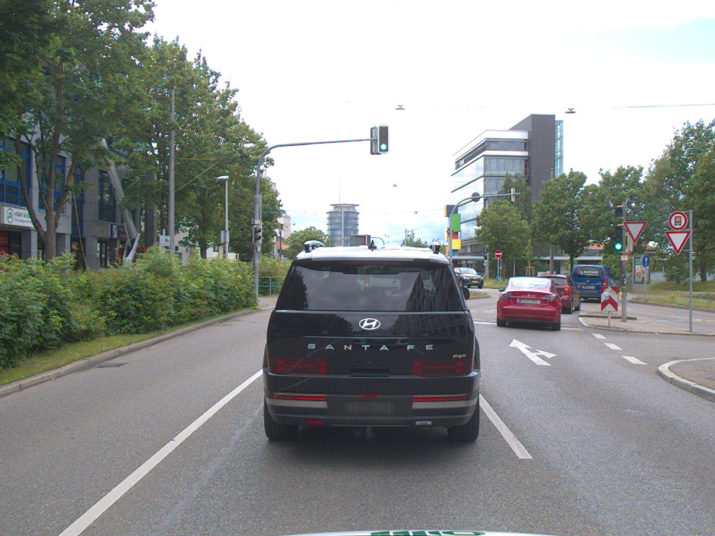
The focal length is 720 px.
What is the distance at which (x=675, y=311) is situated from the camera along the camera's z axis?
30.6 m

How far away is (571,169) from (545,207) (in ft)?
15.3

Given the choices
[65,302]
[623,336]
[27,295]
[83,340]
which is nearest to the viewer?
[27,295]

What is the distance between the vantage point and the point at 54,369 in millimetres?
11308

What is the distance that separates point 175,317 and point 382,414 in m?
13.4

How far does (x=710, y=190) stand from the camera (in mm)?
43325

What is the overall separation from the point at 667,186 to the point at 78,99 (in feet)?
177

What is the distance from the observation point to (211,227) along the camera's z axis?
163 ft

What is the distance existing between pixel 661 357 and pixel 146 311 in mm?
10954

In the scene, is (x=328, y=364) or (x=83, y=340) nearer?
(x=328, y=364)

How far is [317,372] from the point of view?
17.9 ft

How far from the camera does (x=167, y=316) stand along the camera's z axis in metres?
17.1

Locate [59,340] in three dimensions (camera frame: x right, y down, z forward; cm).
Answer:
(-536, 124, 1324)

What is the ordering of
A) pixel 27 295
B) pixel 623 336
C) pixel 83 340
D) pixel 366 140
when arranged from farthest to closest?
pixel 366 140 > pixel 623 336 > pixel 83 340 > pixel 27 295

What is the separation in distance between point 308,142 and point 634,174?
126 ft

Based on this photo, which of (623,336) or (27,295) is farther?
(623,336)

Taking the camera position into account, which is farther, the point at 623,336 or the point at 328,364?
the point at 623,336

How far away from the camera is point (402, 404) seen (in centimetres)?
541

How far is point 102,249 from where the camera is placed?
1952 inches

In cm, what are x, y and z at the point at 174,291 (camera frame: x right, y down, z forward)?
(-444, 55, 1776)

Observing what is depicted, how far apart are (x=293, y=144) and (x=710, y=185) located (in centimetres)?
2792

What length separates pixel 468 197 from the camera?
46.2 meters

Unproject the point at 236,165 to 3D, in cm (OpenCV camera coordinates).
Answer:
(-826, -671, 4977)
